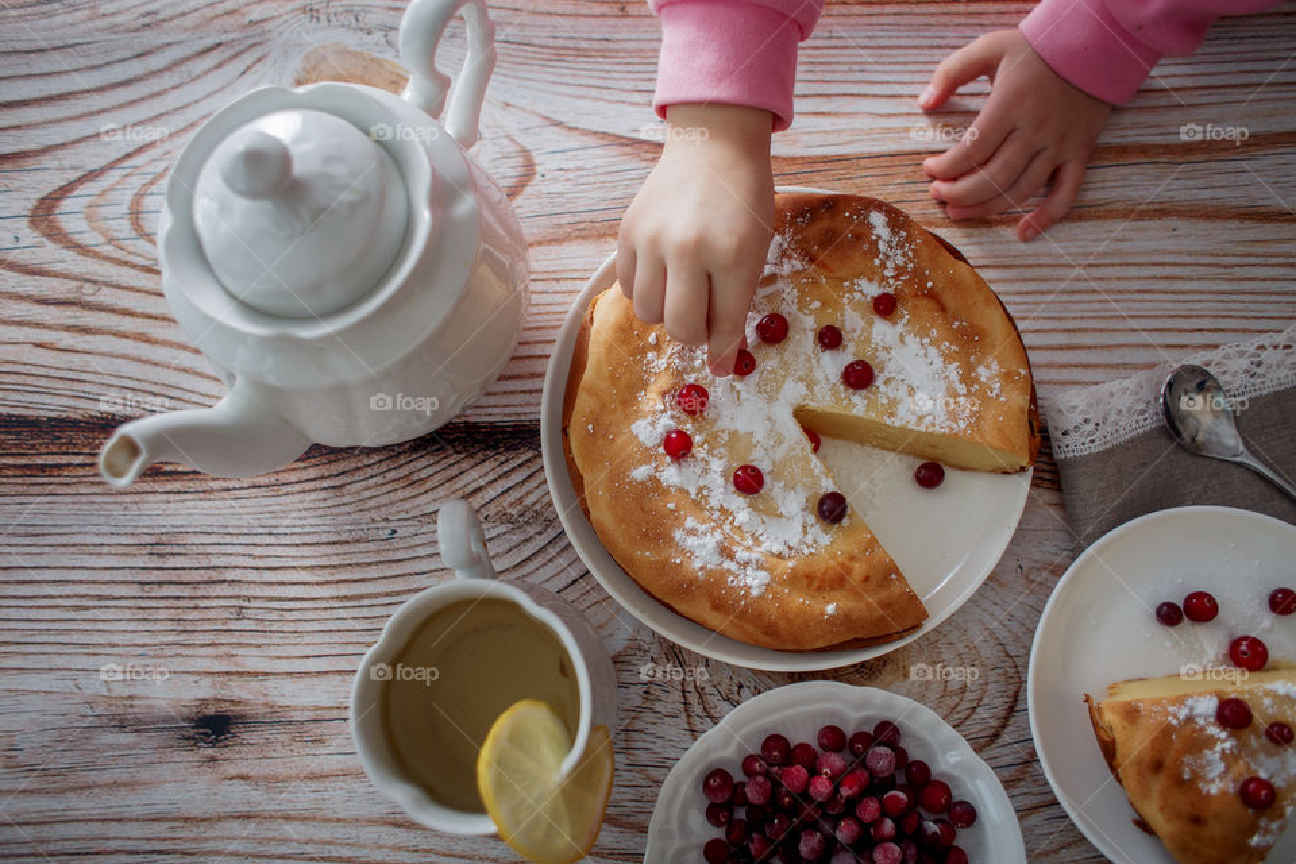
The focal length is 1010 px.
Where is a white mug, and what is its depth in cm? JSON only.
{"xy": [413, 617], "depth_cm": 44.9}
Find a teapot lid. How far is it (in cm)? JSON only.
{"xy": [299, 213], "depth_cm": 35.8}
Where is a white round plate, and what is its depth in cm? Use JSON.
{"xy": [884, 500], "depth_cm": 51.1}
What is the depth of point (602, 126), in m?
0.57
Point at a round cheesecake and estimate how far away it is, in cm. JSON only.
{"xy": [751, 429], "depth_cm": 49.8}
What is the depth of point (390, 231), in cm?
38.3
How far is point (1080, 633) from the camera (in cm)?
50.5
